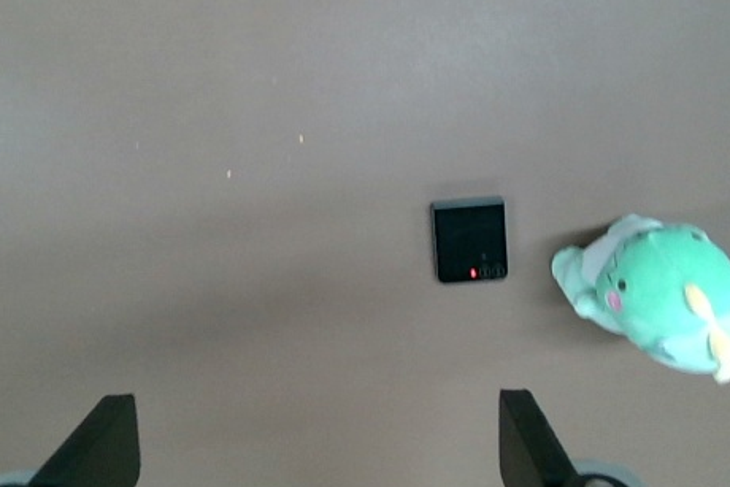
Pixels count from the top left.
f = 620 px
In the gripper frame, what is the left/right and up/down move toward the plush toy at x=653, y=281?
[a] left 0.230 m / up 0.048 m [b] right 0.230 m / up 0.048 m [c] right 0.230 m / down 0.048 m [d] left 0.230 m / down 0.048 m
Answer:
c
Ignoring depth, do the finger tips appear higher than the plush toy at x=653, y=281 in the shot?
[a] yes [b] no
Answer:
b
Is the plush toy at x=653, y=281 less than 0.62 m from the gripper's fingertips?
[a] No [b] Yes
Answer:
b
